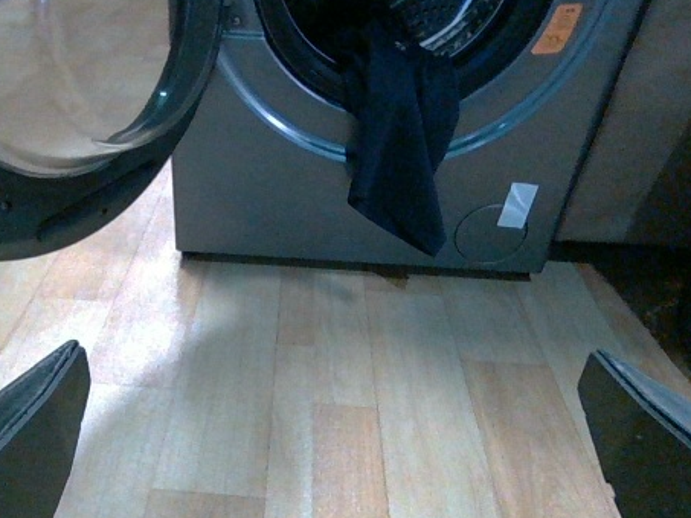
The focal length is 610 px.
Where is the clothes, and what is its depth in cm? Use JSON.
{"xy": [398, 139], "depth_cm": 85.7}
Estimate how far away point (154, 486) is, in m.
0.688
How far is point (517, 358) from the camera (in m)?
0.900
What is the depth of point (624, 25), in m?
0.796
